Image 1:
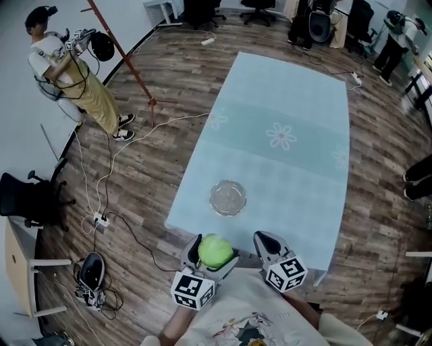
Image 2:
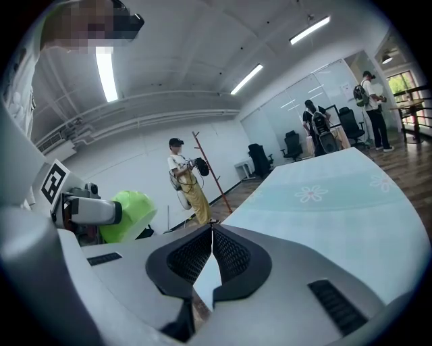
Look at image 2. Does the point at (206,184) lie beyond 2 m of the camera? yes
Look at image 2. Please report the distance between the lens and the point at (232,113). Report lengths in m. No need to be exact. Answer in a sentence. It's roughly 3.8 m from the lens.
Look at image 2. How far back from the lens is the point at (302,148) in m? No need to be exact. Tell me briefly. 2.5 m from the camera.
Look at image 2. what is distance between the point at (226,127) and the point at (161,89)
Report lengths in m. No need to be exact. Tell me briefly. 2.6 m or so.
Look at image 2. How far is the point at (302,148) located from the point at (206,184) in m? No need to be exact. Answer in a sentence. I get 3.1 m.
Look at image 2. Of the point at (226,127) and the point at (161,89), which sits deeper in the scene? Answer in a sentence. It would be the point at (226,127).
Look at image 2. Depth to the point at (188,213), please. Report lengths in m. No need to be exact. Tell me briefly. Depth: 2.6 m.
